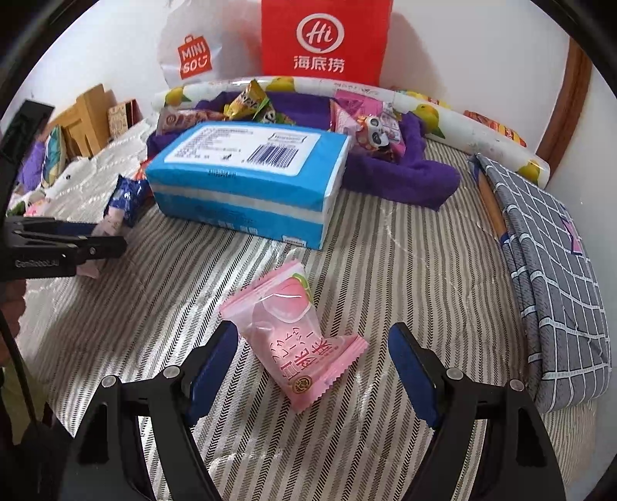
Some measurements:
[request] What depth would a depth sensor at the camera report for the surface at (153, 275) (cm)? Leave out the unit.
[reply] 15.3
[request] Quick one: depth of the surface at (257, 304) (cm)? Leave out the unit.
[reply] 12.2
[request] depth from camera for the surface at (318, 124)
(in cm) Leave out the unit.
[reply] 31.1
[request] closer to camera: the surface at (330, 208) or the surface at (436, 239)?
[reply] surface at (330, 208)
[request] Give me the depth of the surface at (263, 231). (in cm) Leave out the unit.
[reply] 17.3
[request] Give the 3D distance separating the surface at (318, 124) and the surface at (436, 239). (in cm) Leave out the unit.
[reply] 24.1
